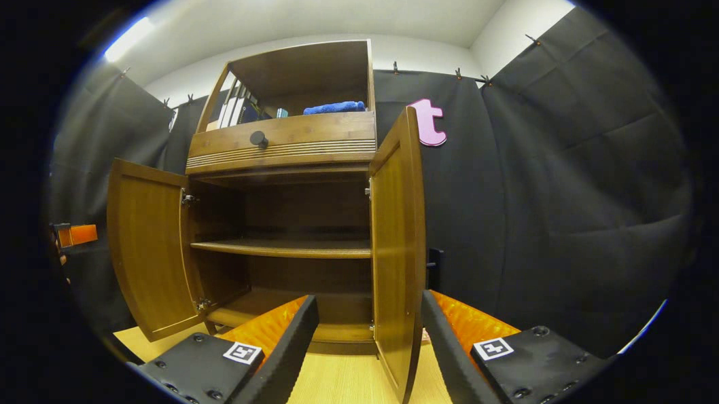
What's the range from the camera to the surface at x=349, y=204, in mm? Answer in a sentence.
Seen from the camera, the surface at x=349, y=204 lies at a depth of 882 mm.
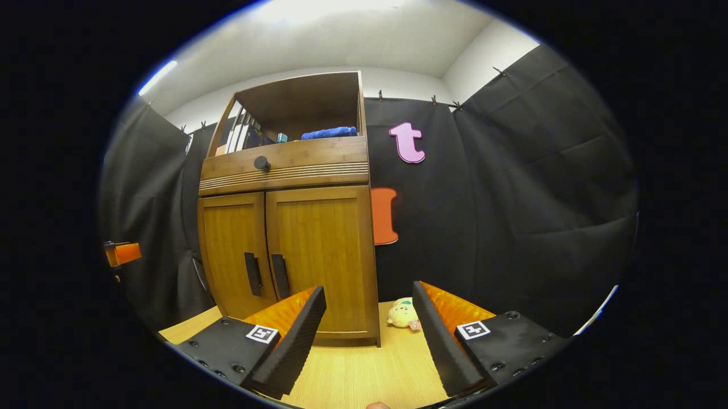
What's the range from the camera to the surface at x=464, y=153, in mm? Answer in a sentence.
Seen from the camera, the surface at x=464, y=153 lies at a depth of 1047 mm.
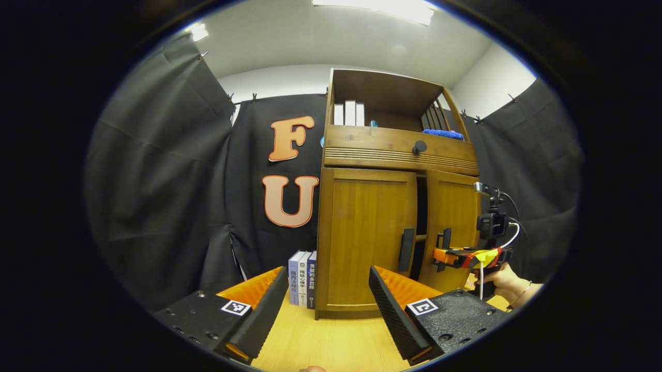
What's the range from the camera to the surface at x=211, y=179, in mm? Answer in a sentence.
Seen from the camera, the surface at x=211, y=179 lies at a depth of 751 mm.
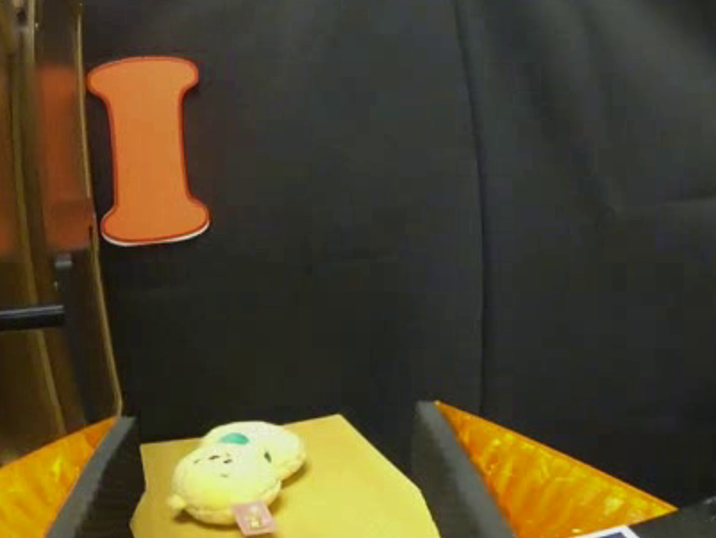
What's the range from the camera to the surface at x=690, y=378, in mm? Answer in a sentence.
Seen from the camera, the surface at x=690, y=378 lies at a depth of 703 mm.
